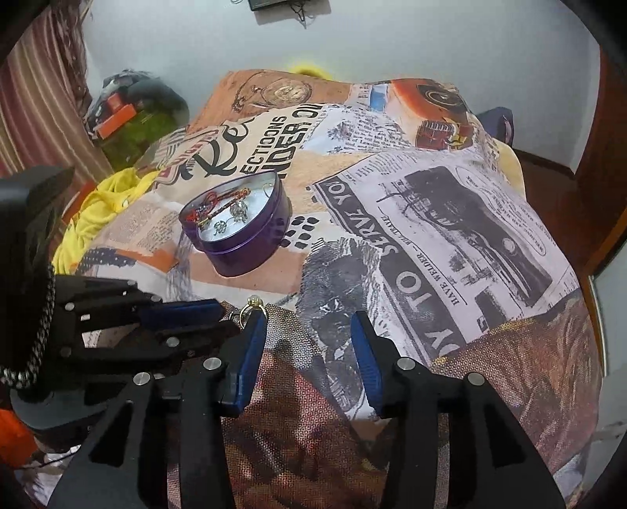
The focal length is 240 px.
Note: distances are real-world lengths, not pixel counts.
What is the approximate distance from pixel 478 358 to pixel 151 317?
19.2 cm

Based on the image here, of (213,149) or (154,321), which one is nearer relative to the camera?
(154,321)

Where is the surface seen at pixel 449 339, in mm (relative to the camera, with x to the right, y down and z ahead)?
(79, 44, 111)

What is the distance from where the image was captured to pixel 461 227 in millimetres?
167

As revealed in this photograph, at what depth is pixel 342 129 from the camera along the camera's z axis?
0.30 m

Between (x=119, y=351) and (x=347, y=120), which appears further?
(x=347, y=120)

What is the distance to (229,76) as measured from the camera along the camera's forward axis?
558mm

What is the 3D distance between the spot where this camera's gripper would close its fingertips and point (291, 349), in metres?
0.02

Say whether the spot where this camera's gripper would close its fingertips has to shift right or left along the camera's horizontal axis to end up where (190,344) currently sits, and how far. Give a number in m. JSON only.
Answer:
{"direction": "left", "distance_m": 0.063}

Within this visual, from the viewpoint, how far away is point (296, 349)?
137mm

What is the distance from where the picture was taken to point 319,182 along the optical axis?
0.798 feet

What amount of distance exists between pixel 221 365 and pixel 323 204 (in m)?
0.17

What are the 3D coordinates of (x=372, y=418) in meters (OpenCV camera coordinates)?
(0.034, 0.082, 0.101)

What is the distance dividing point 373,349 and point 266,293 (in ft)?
0.31

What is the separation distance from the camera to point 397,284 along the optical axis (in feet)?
0.46

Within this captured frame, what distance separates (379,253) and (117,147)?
5.976 ft

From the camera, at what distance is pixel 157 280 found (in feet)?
0.57

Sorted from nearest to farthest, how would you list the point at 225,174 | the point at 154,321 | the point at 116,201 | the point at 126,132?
the point at 154,321 → the point at 225,174 → the point at 116,201 → the point at 126,132

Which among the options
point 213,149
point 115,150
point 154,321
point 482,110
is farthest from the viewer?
point 115,150

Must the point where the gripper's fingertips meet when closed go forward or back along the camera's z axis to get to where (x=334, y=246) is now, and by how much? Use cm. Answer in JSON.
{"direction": "forward", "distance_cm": 4.2}

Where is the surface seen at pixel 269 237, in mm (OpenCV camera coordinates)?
(-27, -16, 179)

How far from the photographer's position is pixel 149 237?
7.96 inches

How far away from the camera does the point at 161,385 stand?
66 millimetres

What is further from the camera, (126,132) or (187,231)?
(126,132)

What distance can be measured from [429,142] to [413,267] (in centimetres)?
26.3

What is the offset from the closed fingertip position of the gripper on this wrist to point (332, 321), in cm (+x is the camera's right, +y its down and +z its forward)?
(1.5, 0.1, 1.1)

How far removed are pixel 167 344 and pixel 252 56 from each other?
1.56m
